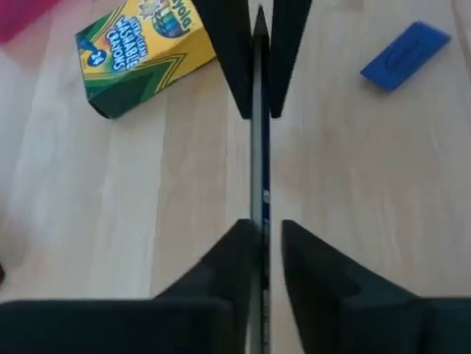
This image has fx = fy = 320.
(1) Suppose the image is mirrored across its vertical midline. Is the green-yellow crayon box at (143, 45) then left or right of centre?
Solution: right
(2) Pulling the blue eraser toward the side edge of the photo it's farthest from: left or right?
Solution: left
